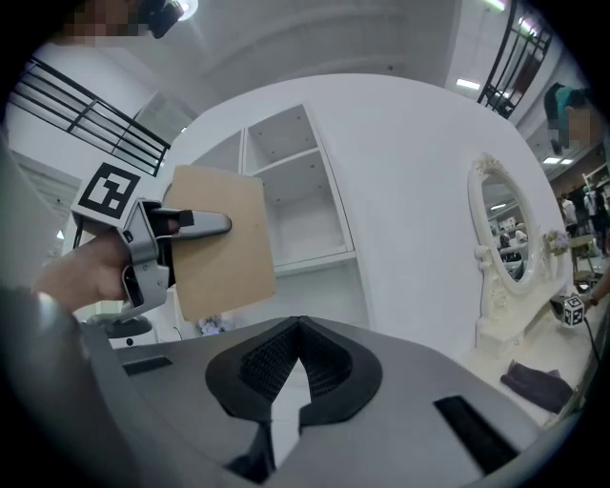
Question: Tell me how far into the scene pixel (286,118) sits, measured from the camera. Tell me briefly.
Answer: From the lens, pixel (286,118) is about 49.4 cm away.

Question: Nearer to camera: pixel (178,245), or pixel (435,202)? Tell me briefly.
Answer: Between pixel (178,245) and pixel (435,202), the one more in the foreground is pixel (178,245).

Question: Which is nearer in depth, pixel (268,187) or pixel (340,252)? Tell me briefly.
Answer: Comparing pixel (268,187) with pixel (340,252), the nearer to the camera is pixel (340,252).

Question: Which one is closer to the lens, pixel (338,342) or pixel (377,218), in this image? Tell me briefly.
Answer: Checking pixel (338,342) against pixel (377,218), the one with less depth is pixel (338,342).

